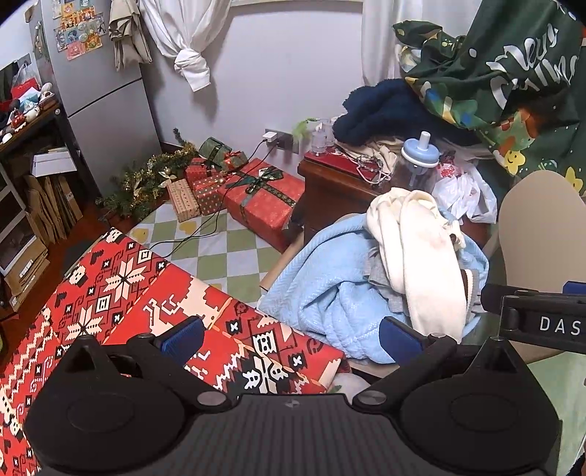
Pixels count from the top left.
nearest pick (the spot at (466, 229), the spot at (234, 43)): spot at (466, 229)
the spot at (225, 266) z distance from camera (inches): 42.7
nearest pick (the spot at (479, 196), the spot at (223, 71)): spot at (479, 196)
